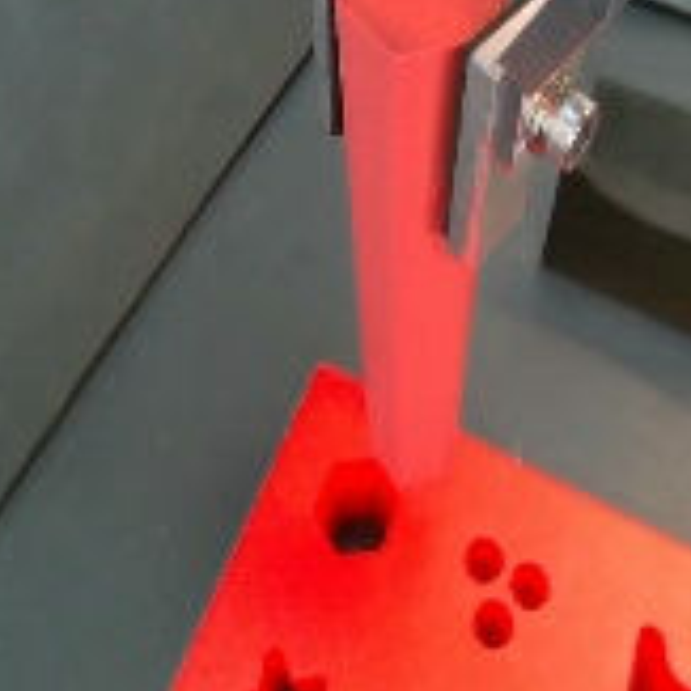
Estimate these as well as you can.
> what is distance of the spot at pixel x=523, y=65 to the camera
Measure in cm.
10.8 cm from the camera.
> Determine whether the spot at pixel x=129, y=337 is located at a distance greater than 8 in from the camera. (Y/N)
Y
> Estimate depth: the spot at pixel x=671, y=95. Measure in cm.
Looks like 46.5 cm.
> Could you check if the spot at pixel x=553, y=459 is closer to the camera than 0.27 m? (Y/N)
N
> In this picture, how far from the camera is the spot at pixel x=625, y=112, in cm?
Roughly 42.1 cm from the viewpoint.
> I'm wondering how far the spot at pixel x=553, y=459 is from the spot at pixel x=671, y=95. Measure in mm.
Looks like 249 mm.
